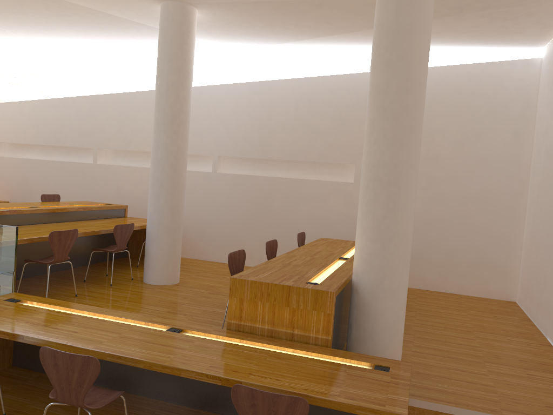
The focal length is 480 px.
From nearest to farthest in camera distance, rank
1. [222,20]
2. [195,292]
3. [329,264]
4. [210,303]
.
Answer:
1. [329,264]
2. [210,303]
3. [195,292]
4. [222,20]

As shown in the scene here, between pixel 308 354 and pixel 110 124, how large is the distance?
613cm

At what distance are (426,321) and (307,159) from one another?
2.99 m

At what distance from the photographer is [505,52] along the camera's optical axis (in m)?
6.27

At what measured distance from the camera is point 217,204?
7409 mm

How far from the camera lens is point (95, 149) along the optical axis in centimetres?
804

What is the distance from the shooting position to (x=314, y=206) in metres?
6.96

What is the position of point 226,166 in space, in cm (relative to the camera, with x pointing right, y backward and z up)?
(-79, -758, 65)

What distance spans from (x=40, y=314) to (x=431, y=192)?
195 inches

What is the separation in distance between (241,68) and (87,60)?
2846 mm

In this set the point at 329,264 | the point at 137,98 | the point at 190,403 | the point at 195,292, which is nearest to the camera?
the point at 190,403

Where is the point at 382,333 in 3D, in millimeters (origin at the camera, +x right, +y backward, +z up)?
(781, -3541, -932)

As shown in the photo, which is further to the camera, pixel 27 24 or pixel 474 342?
pixel 27 24

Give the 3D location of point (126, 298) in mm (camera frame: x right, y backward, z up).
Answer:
(-1542, -4910, -933)

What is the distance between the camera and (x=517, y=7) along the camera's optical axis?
4.66 m

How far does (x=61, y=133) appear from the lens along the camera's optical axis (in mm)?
8231

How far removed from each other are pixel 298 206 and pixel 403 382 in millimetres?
4446

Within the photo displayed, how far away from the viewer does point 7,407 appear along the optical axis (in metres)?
3.28

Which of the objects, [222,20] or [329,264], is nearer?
[329,264]

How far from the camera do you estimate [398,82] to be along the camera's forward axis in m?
3.45

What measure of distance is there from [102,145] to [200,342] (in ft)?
18.9

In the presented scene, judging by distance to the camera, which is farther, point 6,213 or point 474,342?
point 6,213

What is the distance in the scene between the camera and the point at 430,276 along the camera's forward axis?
21.3ft
